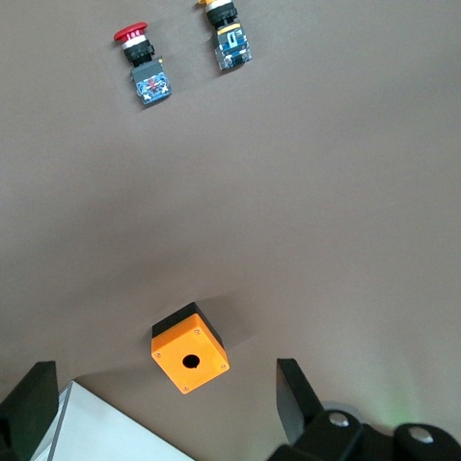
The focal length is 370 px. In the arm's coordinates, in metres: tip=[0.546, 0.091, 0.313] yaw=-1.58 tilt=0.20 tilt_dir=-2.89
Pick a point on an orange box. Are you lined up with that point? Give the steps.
Orange box: at (187, 349)
Where the gripper would land: (166, 202)
Offset right in the picture: about 0.020 m
Offset up in the picture: about -0.174 m
Picture right, in the arm's axes = (cos(yaw), sin(yaw)) = (cos(-1.58), sin(-1.58)) = (-0.009, -1.000)
Picture up, in the arm's axes = (-sin(yaw), cos(yaw)) = (1.000, -0.009)
Move = offset right * picture right + offset up * picture up = 0.020 * (-0.009, -1.000) + (-0.174) * (1.000, -0.009) = (-0.174, -0.018) m
Goal = tip + move = (0.546, 0.091) + (-0.174, -0.018) = (0.372, 0.073) m
Length of the move = sqrt((-0.174)^2 + (-0.018)^2) = 0.175 m
Lined up (within 0.02 m)? 0.175 >= 0.02, so no
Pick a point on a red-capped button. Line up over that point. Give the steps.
Red-capped button: at (134, 31)
Where the gripper would land: (166, 202)
Offset right in the picture: about -0.027 m
Offset up in the picture: about 0.188 m
Picture right, in the arm's axes = (cos(yaw), sin(yaw)) = (cos(-1.58), sin(-1.58)) = (-0.009, -1.000)
Picture up, in the arm's axes = (-sin(yaw), cos(yaw)) = (1.000, -0.009)
Move = offset right * picture right + offset up * picture up = -0.027 * (-0.009, -1.000) + 0.188 * (1.000, -0.009) = (0.188, 0.025) m
Goal = tip + move = (0.546, 0.091) + (0.188, 0.025) = (0.734, 0.116) m
Length of the move = sqrt(0.188^2 + 0.025^2) = 0.190 m
Lined up before moving (within 0.02 m)? 0.190 >= 0.02, so no
